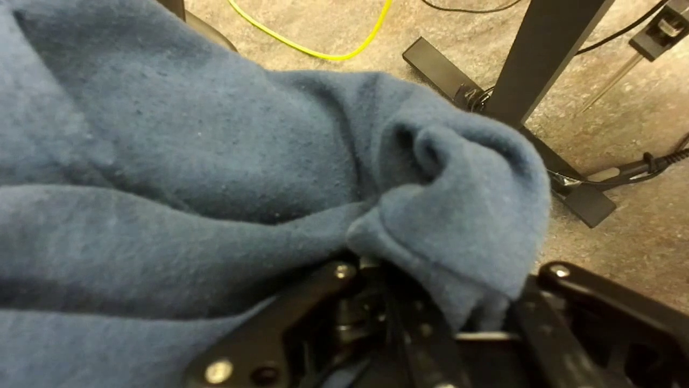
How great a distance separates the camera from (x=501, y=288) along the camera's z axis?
0.318 ft

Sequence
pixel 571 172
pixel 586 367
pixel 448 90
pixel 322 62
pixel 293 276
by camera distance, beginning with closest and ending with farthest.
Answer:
pixel 586 367 < pixel 293 276 < pixel 571 172 < pixel 448 90 < pixel 322 62

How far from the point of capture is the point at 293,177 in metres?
0.13

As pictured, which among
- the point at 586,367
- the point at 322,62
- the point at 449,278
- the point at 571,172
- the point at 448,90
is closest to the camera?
the point at 586,367

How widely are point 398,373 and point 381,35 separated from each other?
43.89 inches

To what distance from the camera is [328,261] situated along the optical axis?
0.388 feet

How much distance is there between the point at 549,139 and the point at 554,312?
96.1cm

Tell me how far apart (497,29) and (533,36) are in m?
0.52

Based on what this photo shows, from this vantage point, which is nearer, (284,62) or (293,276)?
(293,276)

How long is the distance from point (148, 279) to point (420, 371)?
0.07m

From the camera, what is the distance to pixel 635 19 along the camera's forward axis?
37.43 inches

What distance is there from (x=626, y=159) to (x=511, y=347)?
39.89 inches

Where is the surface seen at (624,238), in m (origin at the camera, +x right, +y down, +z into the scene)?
(0.616, 0.098, 0.874)

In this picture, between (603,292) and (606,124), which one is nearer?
(603,292)

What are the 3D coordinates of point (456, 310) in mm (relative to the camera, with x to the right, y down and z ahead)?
(27, 28, 96)

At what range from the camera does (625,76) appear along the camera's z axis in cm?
93.2

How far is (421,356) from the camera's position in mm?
78

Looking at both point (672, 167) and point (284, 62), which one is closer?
point (672, 167)

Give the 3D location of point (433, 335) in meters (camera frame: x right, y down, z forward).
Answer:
(0.019, 0.030, 0.085)

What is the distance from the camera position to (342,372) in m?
0.10

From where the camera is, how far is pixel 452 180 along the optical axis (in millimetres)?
100

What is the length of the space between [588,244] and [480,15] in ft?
2.05

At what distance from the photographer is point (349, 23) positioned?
3.698 feet
